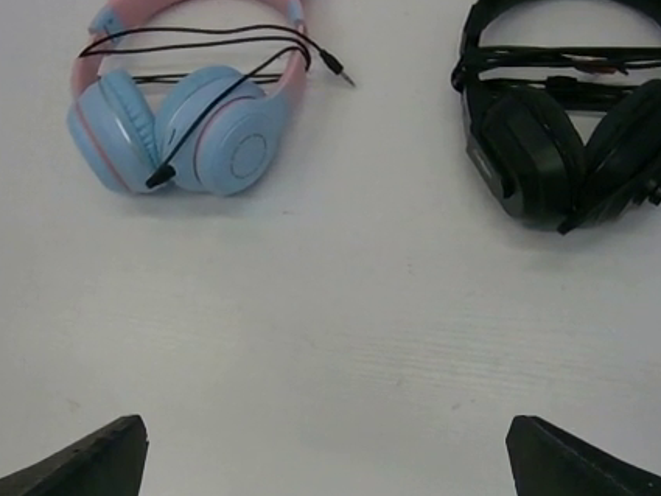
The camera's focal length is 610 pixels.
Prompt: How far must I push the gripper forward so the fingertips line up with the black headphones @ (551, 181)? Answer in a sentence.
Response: The black headphones lie ahead of the gripper tips, along the gripper axis, by 21.4 cm.

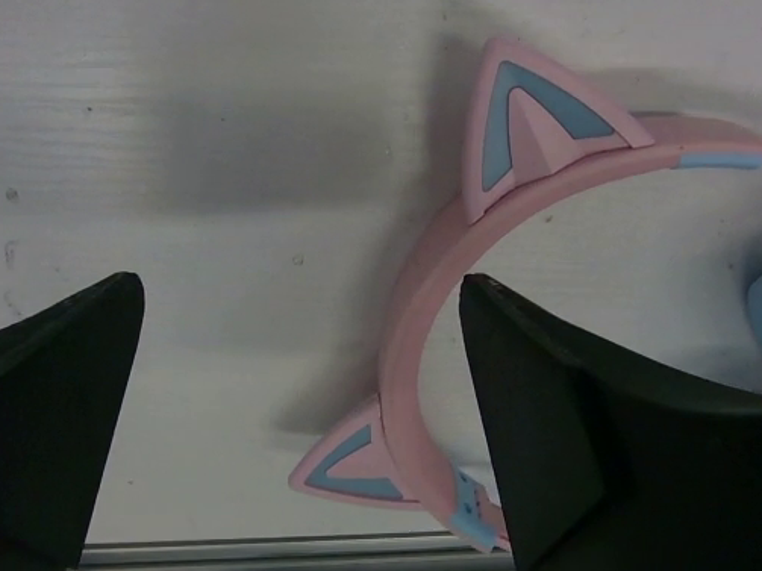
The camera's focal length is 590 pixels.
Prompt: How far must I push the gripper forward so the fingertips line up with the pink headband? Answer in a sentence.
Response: The pink headband lies ahead of the gripper tips, along the gripper axis, by 3.5 cm.

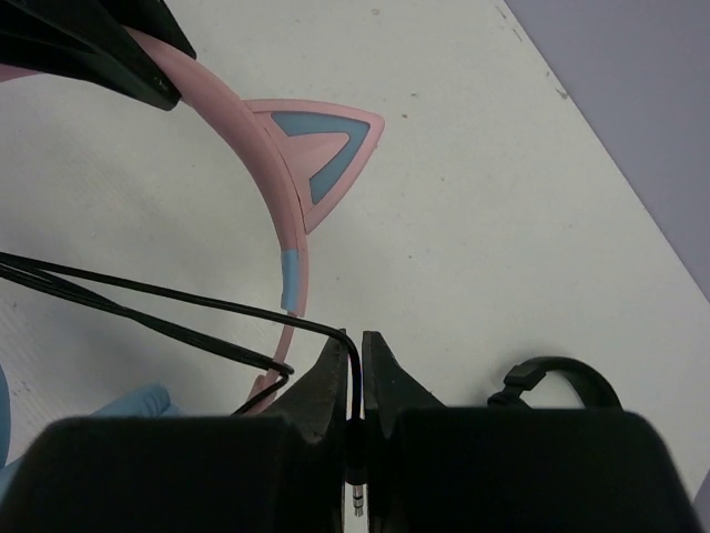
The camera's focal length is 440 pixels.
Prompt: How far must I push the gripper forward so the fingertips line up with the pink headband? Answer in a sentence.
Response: The pink headband lies ahead of the gripper tips, along the gripper axis, by 5.7 cm.

